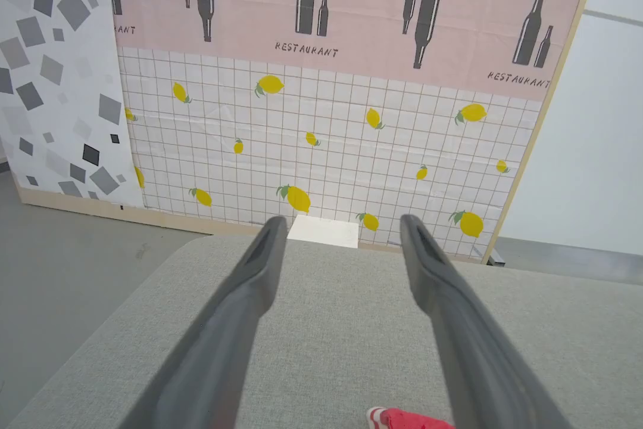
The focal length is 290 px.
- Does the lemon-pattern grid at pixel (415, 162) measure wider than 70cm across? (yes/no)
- no
